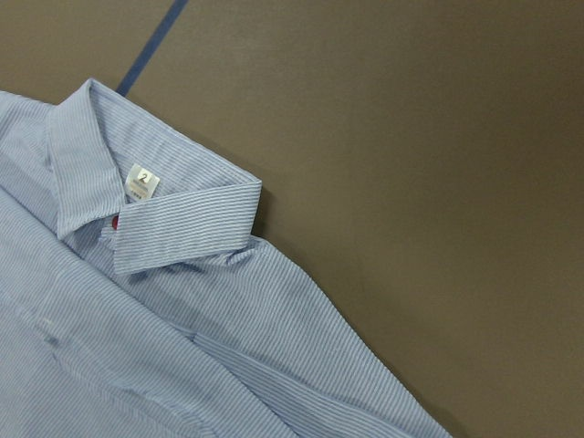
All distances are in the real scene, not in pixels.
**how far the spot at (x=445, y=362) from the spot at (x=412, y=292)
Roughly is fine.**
approx. 2 inches

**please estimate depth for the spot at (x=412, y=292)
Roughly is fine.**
approx. 11 inches

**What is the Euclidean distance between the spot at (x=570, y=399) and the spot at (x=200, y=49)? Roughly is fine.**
approx. 13 inches

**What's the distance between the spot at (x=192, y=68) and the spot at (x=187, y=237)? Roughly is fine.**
approx. 5 inches

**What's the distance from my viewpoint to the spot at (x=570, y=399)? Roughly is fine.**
approx. 10 inches

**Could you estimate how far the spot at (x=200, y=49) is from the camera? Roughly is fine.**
approx. 12 inches

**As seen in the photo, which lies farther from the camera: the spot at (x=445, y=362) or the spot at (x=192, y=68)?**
the spot at (x=192, y=68)

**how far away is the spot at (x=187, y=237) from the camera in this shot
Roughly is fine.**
approx. 11 inches

